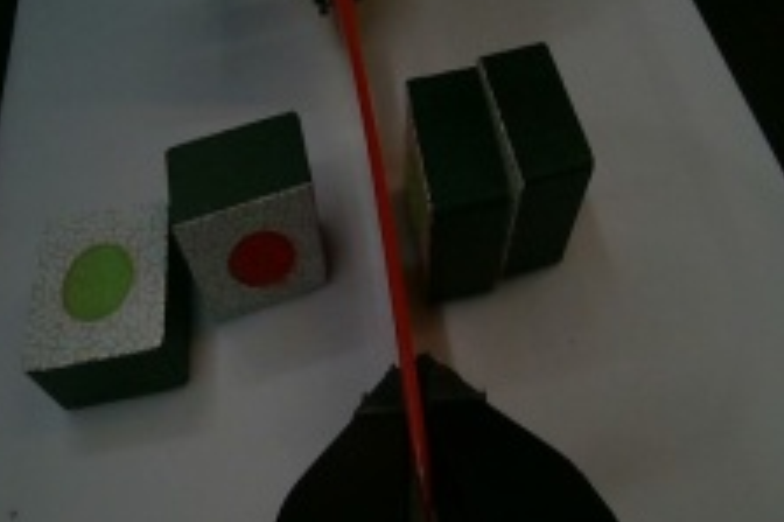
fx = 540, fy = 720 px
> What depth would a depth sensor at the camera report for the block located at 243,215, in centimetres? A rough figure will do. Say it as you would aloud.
thirteen centimetres
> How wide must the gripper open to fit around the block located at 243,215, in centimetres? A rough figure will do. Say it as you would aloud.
three centimetres
